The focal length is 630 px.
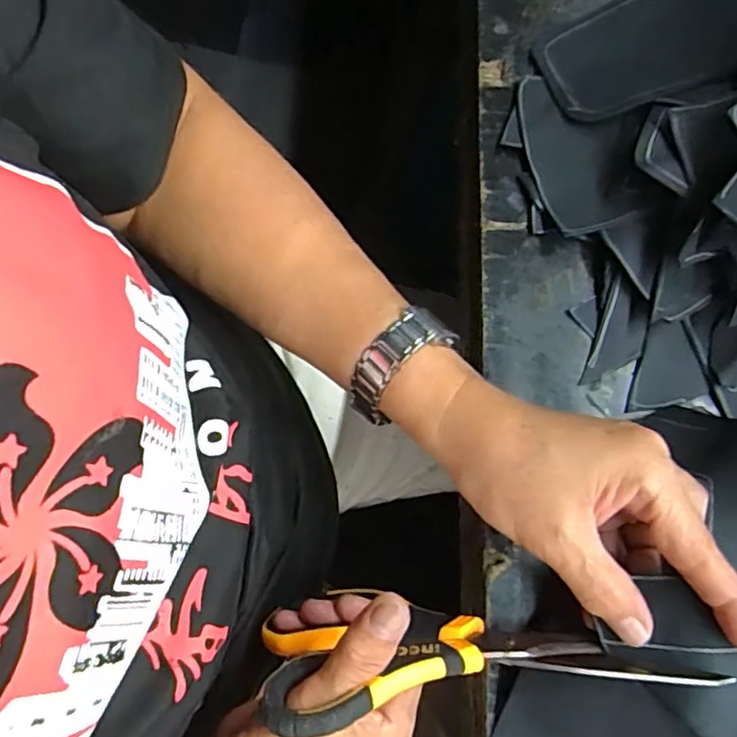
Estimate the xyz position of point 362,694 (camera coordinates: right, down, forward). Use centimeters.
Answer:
(-0.2, 13.1, 24.8)

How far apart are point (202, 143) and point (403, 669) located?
245 mm

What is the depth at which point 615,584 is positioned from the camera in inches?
9.41

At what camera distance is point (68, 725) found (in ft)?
0.618

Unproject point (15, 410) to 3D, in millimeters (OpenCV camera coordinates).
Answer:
(-93, 11, 172)

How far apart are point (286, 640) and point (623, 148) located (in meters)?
0.296

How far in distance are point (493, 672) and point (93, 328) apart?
0.740ft

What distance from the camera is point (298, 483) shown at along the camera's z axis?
0.352m

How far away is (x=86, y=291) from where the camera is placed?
193mm

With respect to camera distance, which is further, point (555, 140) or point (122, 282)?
point (555, 140)

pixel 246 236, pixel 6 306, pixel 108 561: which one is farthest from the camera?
pixel 246 236

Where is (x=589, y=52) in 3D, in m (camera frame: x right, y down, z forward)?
(0.119, -0.169, 0.343)

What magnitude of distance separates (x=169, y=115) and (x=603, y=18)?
0.239m

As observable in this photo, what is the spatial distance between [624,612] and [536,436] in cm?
7.7

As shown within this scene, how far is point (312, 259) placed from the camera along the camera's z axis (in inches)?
11.48

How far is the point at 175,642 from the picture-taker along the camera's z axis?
0.240m

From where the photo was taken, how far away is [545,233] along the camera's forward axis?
328mm

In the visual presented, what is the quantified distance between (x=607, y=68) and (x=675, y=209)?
3.58 inches

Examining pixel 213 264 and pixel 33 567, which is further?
pixel 213 264

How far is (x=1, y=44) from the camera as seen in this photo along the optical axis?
201mm

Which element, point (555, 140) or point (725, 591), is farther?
point (555, 140)

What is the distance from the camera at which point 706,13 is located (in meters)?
0.326

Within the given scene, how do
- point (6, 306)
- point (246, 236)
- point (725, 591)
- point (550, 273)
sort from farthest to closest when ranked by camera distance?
point (550, 273) > point (246, 236) > point (725, 591) > point (6, 306)
